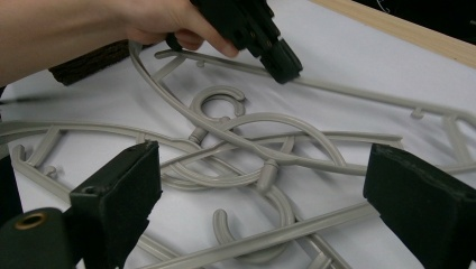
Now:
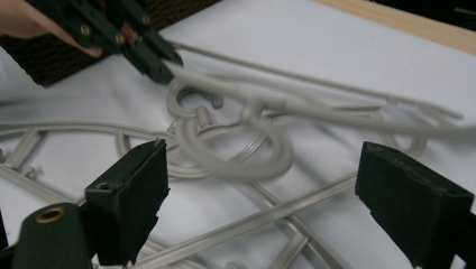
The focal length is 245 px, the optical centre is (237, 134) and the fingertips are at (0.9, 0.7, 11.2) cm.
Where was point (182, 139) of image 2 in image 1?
[203, 148]
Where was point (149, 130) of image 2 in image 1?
[170, 137]
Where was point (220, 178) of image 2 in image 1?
[241, 189]
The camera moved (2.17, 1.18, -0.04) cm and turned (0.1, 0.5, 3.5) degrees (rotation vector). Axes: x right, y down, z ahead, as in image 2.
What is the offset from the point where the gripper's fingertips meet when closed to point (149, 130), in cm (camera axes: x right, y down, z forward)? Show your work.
Match in image 1: (170, 137)
Lens distortion: small
Without the rotation = (170, 137) rotated by (-0.1, -0.5, -3.5) degrees = (168, 142)
Parallax in x = 168 − 149 = 19 px
Pixels from centre = 168 − 237 = -69 px
Depth = (focal length × move right − pixels from centre × move ahead) ÷ parallax = (245 × 2.17 − (-69) × (-0.04)) ÷ 19 = (531.65 − 2.76) ÷ 19 = 528.89 ÷ 19 = 27.8 cm
Right of the camera = (x − centre x) × depth ÷ focal length = (149 − 237) × 27.8 ÷ 245 = -10.0 cm
Down from the camera = (y − centre y) × depth ÷ focal length = (130 − 134) × 27.8 ÷ 245 = -0.5 cm
Offset = (right, down, depth) − fingertips = (-10.0, -0.5, 27.8) − (0.9, 0.7, 11.2) = (-10.9, -1.2, 16.6) cm
Between the fingers? no
